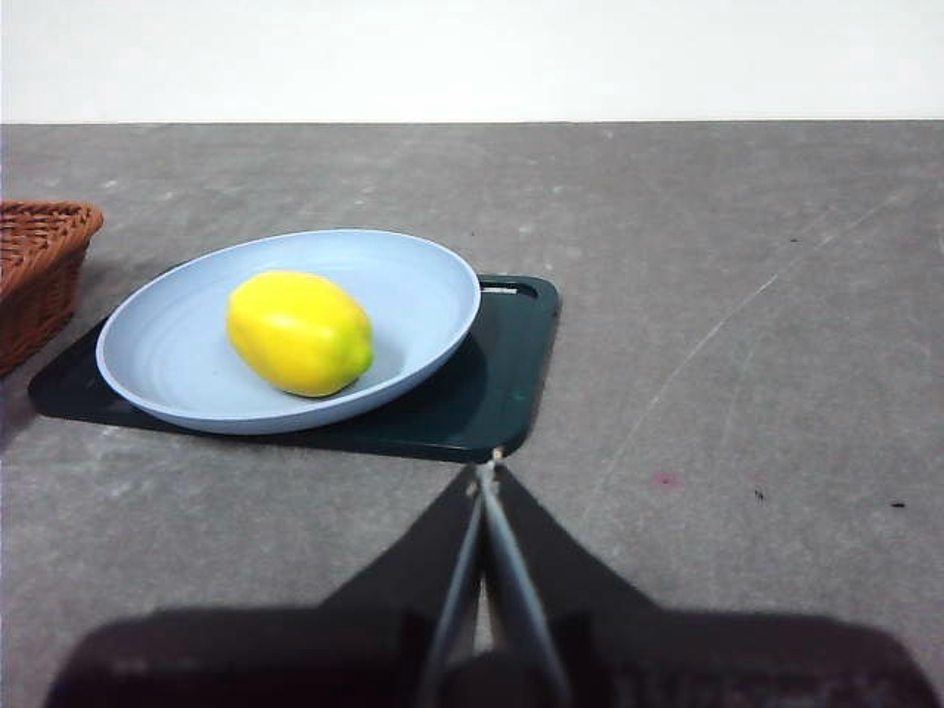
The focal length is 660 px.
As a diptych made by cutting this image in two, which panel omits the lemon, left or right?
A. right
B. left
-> A. right
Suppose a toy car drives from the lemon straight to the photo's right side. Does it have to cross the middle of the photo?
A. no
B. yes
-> B. yes
